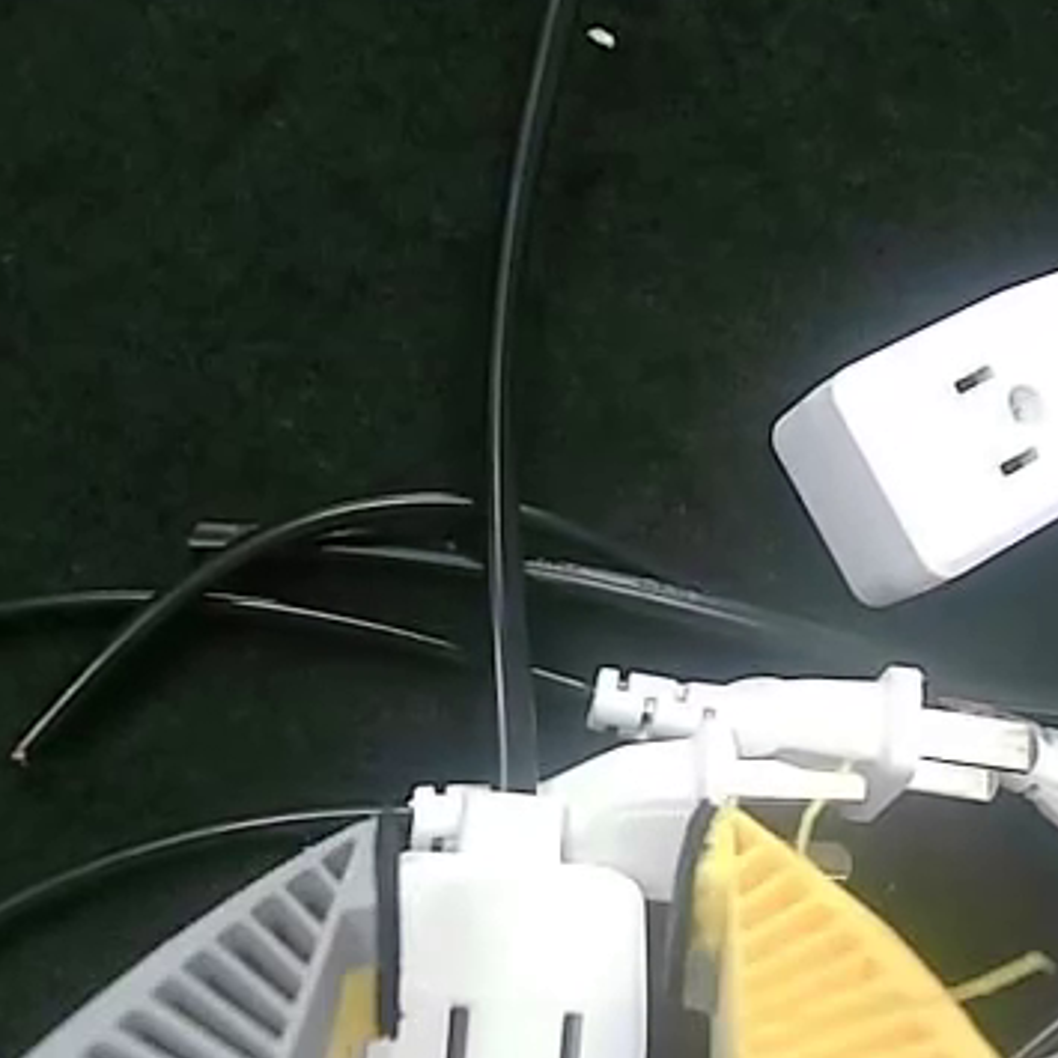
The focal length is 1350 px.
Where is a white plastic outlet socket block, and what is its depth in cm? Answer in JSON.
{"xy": [1008, 412], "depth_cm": 17.5}
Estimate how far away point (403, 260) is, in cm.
17.8
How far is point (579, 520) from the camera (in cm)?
17.6
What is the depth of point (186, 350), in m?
0.17
